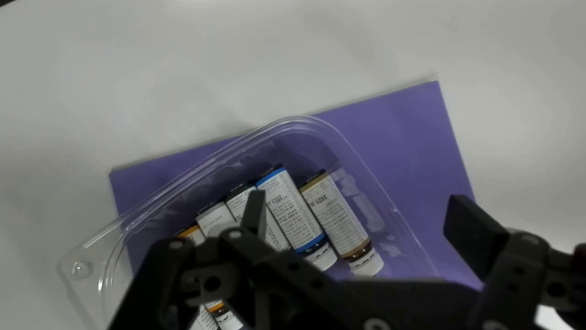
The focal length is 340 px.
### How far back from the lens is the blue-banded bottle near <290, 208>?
Around 8.9in.

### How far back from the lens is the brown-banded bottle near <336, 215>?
Around 8.9in.

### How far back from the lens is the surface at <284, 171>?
Around 9.1in.

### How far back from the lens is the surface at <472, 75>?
Around 9.8in.

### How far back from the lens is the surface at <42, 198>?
Around 10.3in.

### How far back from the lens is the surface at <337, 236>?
Around 8.9in.

